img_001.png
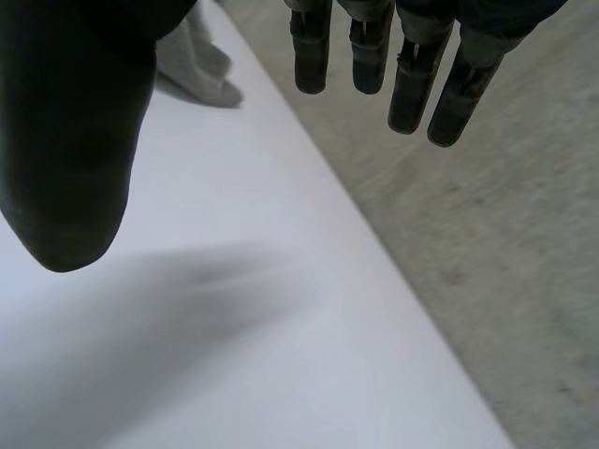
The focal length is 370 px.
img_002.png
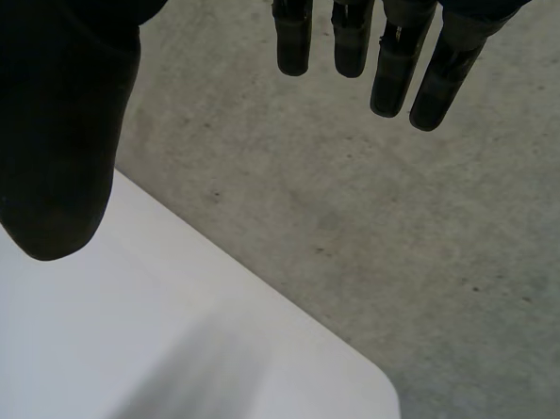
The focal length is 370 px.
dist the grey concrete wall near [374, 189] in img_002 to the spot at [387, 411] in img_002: 33.5 cm
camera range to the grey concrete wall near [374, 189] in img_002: 58.8 cm
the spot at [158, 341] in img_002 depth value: 41.4 cm
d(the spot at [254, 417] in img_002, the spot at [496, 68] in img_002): 55.0 cm
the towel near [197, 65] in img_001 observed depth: 48.7 cm
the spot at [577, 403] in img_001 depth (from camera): 49.3 cm
